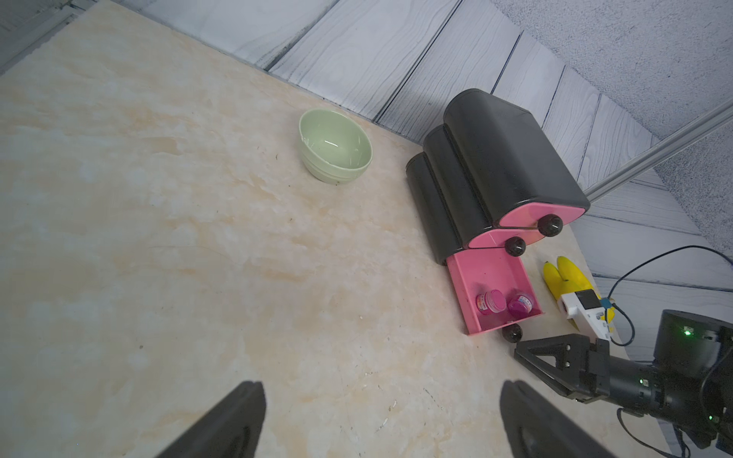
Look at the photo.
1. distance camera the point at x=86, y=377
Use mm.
It's 203 mm away.
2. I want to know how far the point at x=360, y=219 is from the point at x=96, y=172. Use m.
Just about 0.305 m.
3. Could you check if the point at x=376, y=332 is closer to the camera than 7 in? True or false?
false
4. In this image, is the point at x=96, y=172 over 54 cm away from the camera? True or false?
false
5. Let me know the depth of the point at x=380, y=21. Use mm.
The point at x=380, y=21 sits about 409 mm away.
